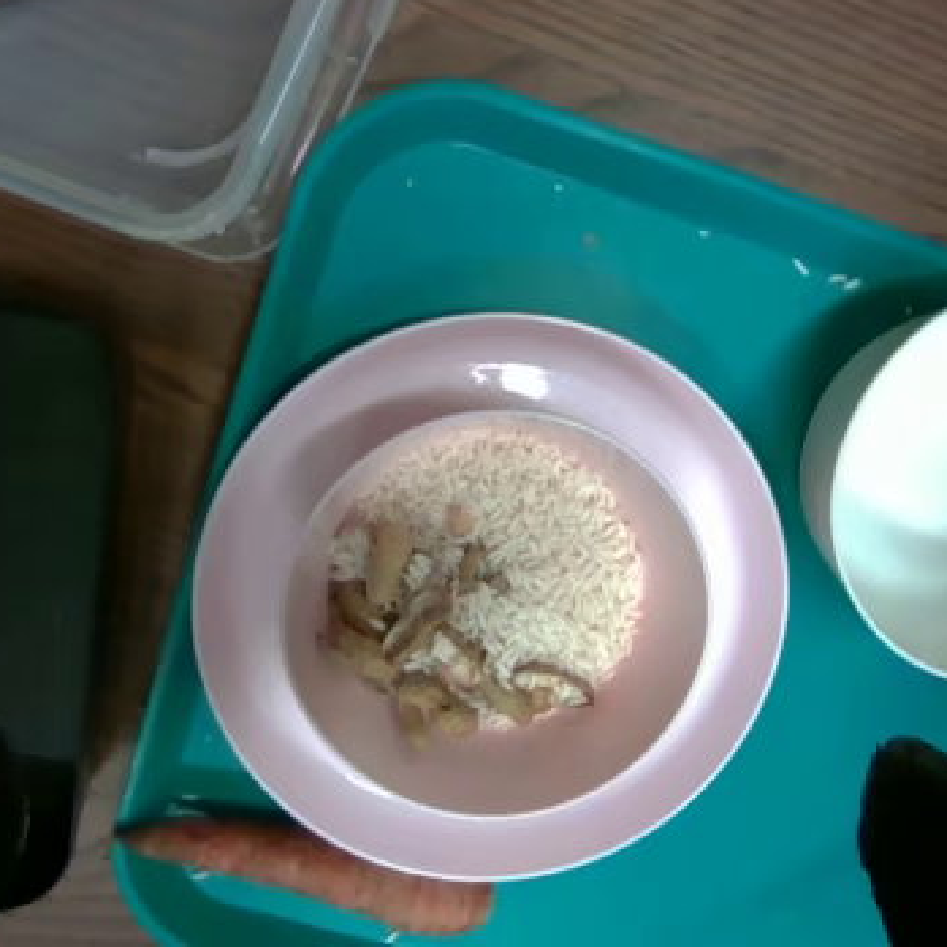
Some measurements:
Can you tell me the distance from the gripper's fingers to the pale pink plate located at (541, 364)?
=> Approximately 18.6cm
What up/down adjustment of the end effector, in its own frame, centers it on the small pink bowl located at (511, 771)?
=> Down: 13.5cm
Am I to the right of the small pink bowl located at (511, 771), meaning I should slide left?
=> No
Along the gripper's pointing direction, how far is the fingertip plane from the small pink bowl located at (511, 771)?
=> Approximately 13.3cm
